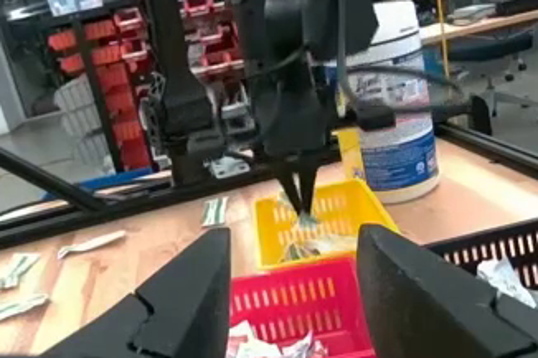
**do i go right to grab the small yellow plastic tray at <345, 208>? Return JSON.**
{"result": true}

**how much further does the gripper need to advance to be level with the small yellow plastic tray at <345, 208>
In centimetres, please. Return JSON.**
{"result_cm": 38.2}

